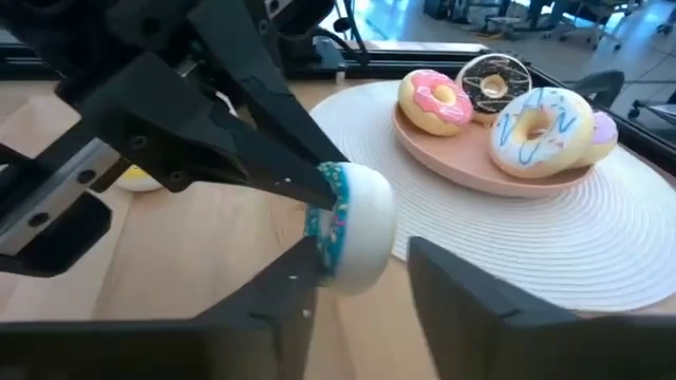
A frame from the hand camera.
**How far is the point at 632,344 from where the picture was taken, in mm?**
approx. 37mm

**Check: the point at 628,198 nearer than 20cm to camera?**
no

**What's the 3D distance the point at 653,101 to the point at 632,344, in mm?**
approx. 3282mm

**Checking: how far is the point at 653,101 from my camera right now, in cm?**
approx. 239.2cm

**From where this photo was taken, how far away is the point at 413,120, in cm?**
approx. 34.7cm

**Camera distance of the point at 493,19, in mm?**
approx. 4041mm

